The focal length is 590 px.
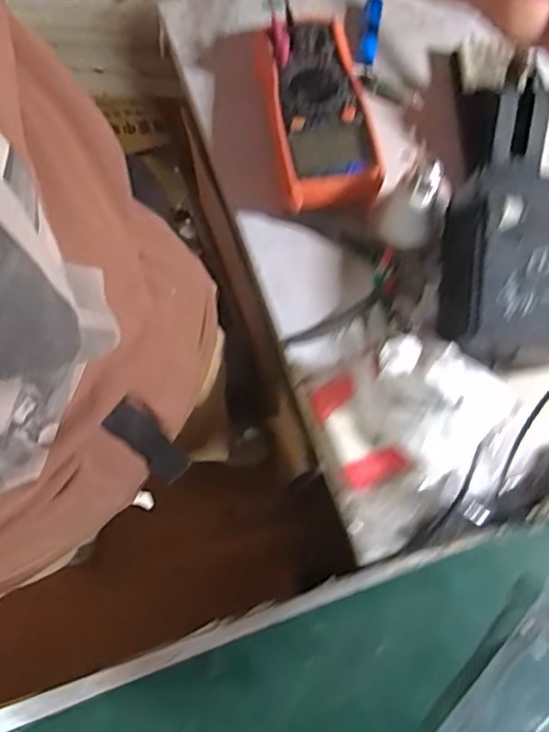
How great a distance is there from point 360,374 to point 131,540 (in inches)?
35.21

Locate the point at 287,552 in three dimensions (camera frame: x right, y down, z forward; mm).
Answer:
(26, 409, 1234)

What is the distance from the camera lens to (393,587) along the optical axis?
1.637ft

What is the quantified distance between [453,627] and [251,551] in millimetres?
796

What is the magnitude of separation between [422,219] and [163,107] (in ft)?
1.931

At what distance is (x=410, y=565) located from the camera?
50.1cm

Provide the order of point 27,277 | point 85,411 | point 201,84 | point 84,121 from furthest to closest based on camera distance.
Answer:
point 201,84 > point 84,121 > point 85,411 > point 27,277

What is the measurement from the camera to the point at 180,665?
47.6 centimetres

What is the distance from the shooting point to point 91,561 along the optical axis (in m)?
1.213

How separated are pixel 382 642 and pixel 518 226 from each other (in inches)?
14.10

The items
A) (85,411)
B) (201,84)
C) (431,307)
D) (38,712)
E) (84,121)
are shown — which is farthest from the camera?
(201,84)

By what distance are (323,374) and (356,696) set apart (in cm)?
28.0

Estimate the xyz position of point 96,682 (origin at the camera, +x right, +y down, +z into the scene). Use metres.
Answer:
(-0.150, 0.268, 0.462)

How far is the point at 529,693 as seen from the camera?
1.557 ft

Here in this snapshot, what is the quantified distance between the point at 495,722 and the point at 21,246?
50.7 cm

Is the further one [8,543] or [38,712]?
[38,712]

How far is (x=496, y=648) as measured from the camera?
1.591 feet

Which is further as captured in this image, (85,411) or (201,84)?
(201,84)

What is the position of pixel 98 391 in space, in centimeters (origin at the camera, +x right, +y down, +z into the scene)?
(-9.2, 1.5, 30.7)

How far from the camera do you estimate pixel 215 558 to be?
1229 mm

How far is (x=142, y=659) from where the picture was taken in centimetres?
47.1

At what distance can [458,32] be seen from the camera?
646 millimetres

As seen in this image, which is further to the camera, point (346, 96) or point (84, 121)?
point (346, 96)
